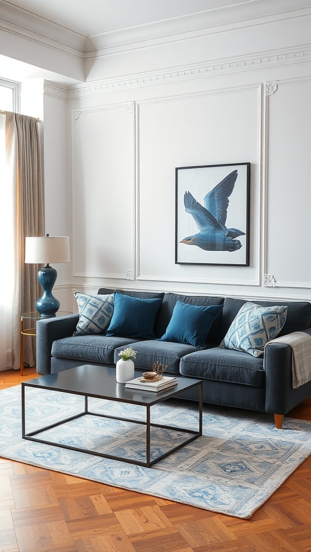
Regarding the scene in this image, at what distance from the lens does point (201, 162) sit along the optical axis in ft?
17.6

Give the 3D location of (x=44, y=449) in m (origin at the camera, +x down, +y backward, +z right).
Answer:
(1.11, -3.52, -0.71)

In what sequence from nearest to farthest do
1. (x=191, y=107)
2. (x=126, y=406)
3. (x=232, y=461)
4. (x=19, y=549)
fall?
(x=19, y=549) → (x=232, y=461) → (x=126, y=406) → (x=191, y=107)

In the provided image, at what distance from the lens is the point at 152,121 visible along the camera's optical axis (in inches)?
221

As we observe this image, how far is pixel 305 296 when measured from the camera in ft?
15.7

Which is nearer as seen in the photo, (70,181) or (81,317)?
(81,317)

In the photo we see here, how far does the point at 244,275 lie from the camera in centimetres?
513

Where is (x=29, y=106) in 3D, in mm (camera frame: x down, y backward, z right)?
(-1856, -6004, -1372)

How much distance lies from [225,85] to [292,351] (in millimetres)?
2651

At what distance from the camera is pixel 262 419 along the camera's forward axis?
13.5 ft

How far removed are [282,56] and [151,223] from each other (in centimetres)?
201

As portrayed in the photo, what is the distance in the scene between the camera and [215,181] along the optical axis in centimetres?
524

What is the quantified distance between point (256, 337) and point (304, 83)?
2251 millimetres

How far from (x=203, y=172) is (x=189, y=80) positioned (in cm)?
92

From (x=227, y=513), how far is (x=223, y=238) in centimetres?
297

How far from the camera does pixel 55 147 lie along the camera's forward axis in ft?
20.2

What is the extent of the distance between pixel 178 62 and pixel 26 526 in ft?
14.4

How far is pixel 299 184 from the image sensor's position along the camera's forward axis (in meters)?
4.82

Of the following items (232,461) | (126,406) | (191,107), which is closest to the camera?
(232,461)

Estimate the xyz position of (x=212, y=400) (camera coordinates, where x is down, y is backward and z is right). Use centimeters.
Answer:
(94, -415, 43)

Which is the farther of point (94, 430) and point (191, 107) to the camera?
point (191, 107)

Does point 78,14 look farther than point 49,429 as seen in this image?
Yes

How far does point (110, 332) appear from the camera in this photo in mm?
5098
